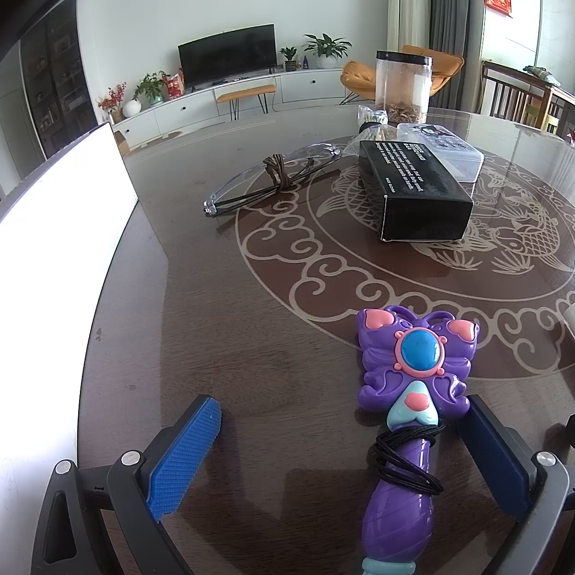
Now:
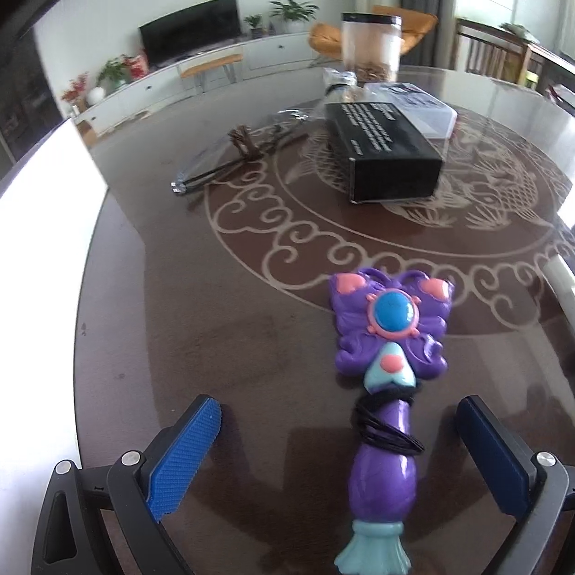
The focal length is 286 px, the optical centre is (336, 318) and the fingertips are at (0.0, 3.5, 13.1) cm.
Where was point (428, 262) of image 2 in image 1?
[454, 304]
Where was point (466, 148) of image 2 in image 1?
[492, 192]
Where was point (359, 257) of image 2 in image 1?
[386, 295]
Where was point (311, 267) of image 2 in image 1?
[338, 301]
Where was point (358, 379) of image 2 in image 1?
[381, 416]
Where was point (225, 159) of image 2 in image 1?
[258, 186]
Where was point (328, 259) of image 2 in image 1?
[356, 294]
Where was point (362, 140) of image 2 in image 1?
[396, 179]
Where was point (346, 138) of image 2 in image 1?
[380, 175]
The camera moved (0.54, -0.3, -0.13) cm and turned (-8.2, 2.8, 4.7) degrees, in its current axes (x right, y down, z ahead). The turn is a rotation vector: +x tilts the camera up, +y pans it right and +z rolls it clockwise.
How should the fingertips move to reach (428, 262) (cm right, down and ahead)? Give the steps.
Match in image 1: (454, 304)
Lens distortion: small
Without the rotation = (454, 304) rotated by (8.2, -2.8, -4.7) degrees = (437, 254)
Disparity in x = 437 - 428 = 9 px, too small to triangulate
Estimated depth ≈ 14.5 cm
Right of the camera ≈ 4.9 cm
Down from the camera ≈ -3.0 cm
Offset = (right, down, depth) - fingertips = (4.9, -3.0, 14.5) - (0.0, 3.5, 13.1) = (4.9, -6.5, 1.4) cm
Between the fingers? no
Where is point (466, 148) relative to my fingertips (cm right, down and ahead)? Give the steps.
Match in image 1: (492, 192)
Lens distortion: too large to triangulate
Estimated depth ≈ 20.7 cm
Right of the camera ≈ 11.9 cm
Down from the camera ≈ -15.5 cm
Offset = (right, down, depth) - fingertips = (11.9, -15.5, 20.7) - (0.0, 3.5, 13.1) = (11.9, -19.0, 7.6) cm
Between the fingers? no
